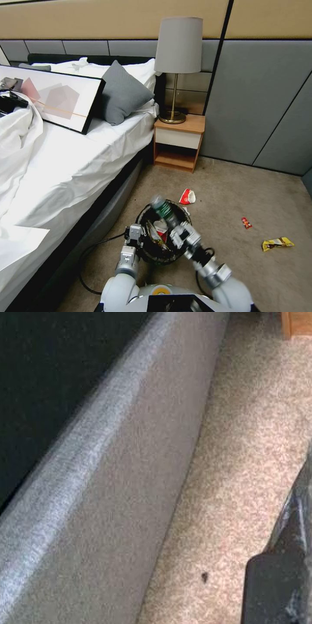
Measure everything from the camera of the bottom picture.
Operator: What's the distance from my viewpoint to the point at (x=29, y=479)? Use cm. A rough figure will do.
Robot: I'd estimate 42 centimeters.
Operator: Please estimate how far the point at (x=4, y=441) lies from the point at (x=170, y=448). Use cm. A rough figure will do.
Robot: Straight line: 23 centimeters.
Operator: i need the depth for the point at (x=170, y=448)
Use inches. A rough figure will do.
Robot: Depth: 23 inches.
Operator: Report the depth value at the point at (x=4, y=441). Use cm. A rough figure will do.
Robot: 39 centimeters, roughly.
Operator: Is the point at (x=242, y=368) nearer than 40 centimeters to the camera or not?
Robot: no
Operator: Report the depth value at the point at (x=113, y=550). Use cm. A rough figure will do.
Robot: About 47 centimeters.
